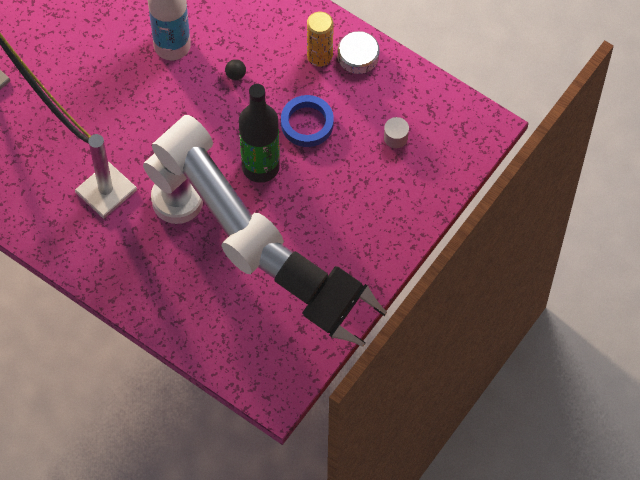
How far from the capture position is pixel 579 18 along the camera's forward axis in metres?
5.126

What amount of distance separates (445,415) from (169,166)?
3.254ft

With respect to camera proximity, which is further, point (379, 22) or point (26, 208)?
point (379, 22)

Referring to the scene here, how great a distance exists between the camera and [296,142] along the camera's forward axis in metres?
4.081

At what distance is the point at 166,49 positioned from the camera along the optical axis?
413.7 centimetres

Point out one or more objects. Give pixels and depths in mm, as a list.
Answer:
- can [358,52]: 4144 mm
- cylinder [396,132]: 4058 mm

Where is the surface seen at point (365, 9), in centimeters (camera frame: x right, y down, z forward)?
(11.4, -58.0, 513.5)

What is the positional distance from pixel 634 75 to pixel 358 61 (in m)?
1.158

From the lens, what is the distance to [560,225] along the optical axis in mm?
4314

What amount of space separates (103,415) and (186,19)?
3.440ft

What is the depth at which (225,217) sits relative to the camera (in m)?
3.705

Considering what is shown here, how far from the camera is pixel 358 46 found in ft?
13.615

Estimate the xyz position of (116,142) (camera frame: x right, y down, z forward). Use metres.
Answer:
(-0.408, -0.195, 4.092)

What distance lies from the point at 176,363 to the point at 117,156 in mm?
464

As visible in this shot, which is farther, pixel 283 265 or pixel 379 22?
pixel 379 22

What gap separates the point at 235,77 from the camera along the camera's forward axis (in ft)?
13.540

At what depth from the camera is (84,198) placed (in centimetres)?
402.2

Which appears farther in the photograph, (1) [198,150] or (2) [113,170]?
(2) [113,170]
